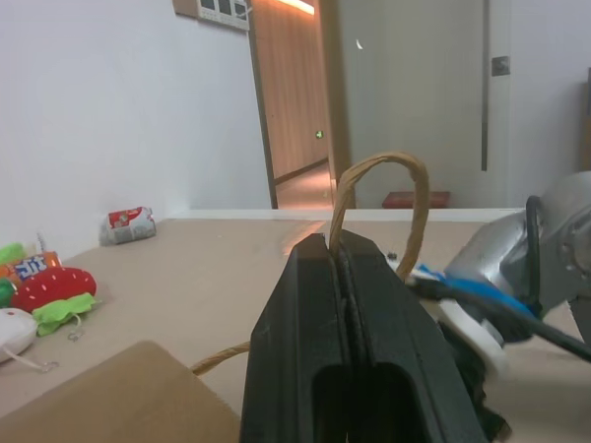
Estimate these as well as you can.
Of the two, the point at (158, 139) and the point at (534, 242), the one nearest the camera is the point at (534, 242).
Comparing the point at (17, 292) and the point at (484, 345), the more distant object is the point at (17, 292).
Of the two, the point at (206, 311) and the point at (208, 45), the farther is the point at (208, 45).
In camera coordinates, the point at (6, 281) has a depth of 19.4 inches.
The point at (17, 292) lies at a distance from the point at (158, 139) of about 20.4 inches.
